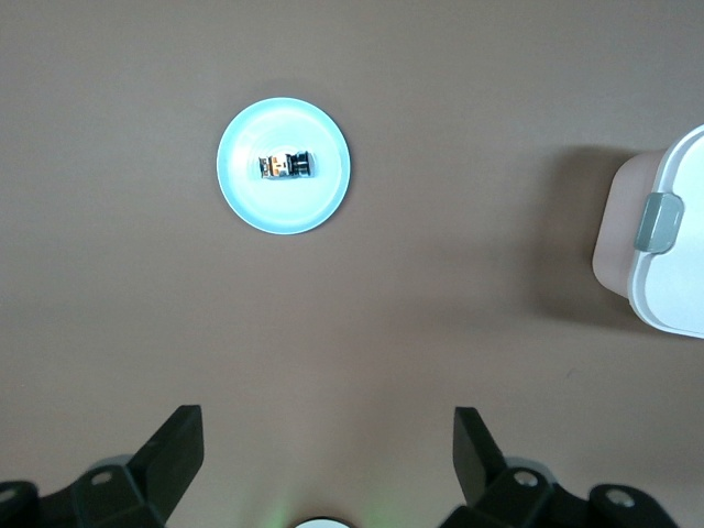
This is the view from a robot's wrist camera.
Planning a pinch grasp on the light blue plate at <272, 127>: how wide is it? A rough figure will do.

Approx. 19 centimeters

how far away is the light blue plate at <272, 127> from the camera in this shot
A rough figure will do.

Approx. 59 centimeters

